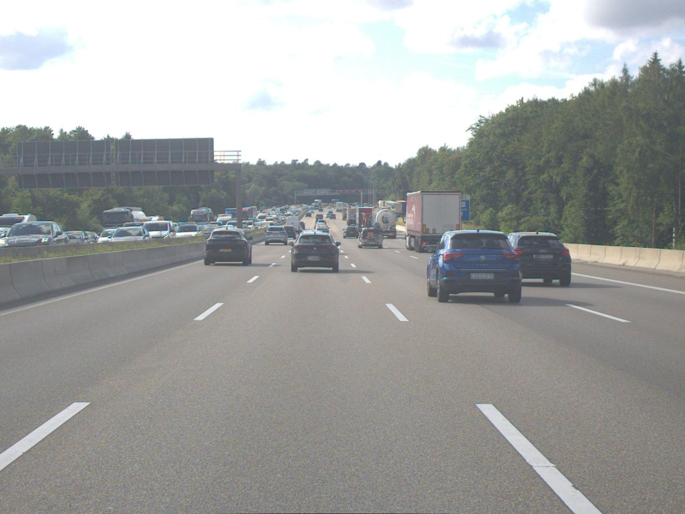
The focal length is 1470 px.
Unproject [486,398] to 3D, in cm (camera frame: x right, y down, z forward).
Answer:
(132, 129, 1346)

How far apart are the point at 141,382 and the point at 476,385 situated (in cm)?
337

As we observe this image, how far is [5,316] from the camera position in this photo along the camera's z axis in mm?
25007

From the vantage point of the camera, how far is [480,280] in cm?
2954

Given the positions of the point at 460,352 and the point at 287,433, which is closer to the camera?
the point at 287,433

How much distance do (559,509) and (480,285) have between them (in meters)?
21.6

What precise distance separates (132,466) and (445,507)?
2.32 meters

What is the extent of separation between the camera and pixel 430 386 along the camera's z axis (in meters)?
14.5

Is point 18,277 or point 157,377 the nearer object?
point 157,377

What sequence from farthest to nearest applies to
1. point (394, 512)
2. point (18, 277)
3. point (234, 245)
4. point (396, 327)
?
point (234, 245)
point (18, 277)
point (396, 327)
point (394, 512)

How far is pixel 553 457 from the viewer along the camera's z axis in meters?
10.1

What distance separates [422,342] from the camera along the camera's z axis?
792 inches

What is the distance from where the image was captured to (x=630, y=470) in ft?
31.1

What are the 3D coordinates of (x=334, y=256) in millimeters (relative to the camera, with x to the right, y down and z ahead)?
(-288, -29, 51359)

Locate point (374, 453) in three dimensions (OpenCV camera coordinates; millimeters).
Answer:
(219, 1347, 10122)

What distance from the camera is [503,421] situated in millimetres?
11887

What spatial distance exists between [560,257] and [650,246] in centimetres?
2158

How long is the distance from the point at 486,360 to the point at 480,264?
1225 cm

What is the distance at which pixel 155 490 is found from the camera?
8.60 m

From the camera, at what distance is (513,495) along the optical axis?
8.53 m

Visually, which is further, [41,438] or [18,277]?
[18,277]

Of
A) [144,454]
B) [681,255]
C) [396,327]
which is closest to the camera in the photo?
[144,454]

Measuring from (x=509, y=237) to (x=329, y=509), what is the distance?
22.3 metres
